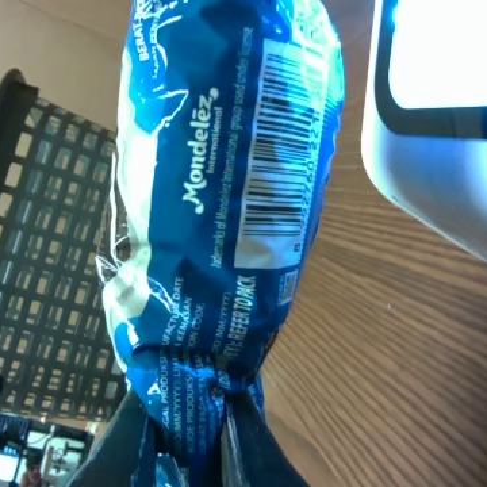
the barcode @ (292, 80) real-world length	1.5 inches
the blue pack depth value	2.7 inches
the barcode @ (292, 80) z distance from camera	2.8 inches
